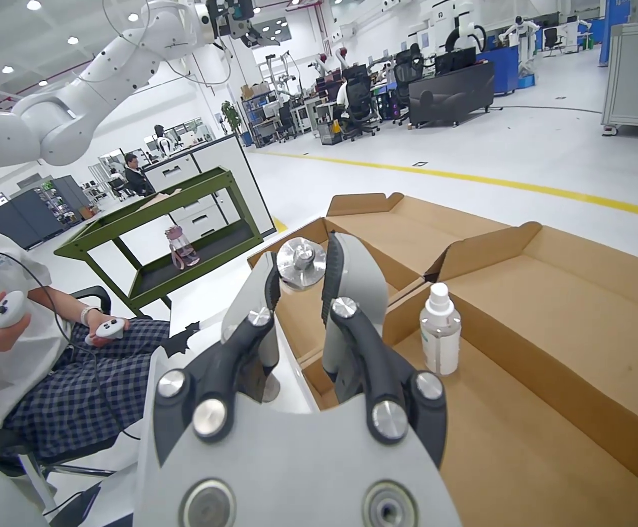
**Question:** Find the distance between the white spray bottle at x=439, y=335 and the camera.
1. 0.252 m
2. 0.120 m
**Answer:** 1

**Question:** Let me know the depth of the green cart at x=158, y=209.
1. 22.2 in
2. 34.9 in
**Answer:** 2

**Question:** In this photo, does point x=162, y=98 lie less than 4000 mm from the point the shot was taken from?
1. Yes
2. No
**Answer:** 2

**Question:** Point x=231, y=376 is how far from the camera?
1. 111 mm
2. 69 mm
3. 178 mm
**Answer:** 2

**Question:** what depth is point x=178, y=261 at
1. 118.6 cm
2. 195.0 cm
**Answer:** 1

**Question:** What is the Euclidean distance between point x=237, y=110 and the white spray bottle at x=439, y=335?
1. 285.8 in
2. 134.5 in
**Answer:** 1

